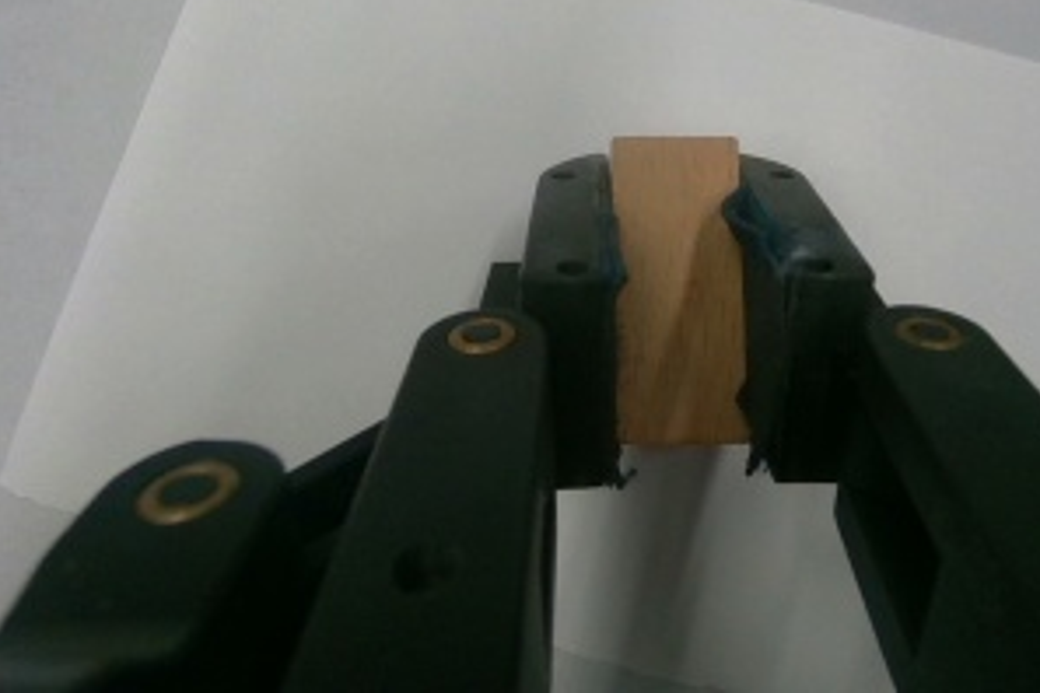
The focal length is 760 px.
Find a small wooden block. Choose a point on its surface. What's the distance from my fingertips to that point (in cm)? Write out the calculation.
Where the fingertips would meet: at (660, 240), depth ~ 10.8 cm
Small wooden block: at (677, 288), depth ~ 9.8 cm
Forward = object depth - fingertip depth = 9.8 - 10.8 = -1.0 cm
Right of the fingertips ~ 0.2 cm
Down from the fingertips ~ 0.7 cm
Straight-line distance = sqrt(forward**2 + right**2 + down**2) = sqrt((-1.0)**2 + 0.2**2 + 0.7**2) = 1.2 cm
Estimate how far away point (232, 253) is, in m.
0.108
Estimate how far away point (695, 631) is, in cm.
10.1
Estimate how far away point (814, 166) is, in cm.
11.3
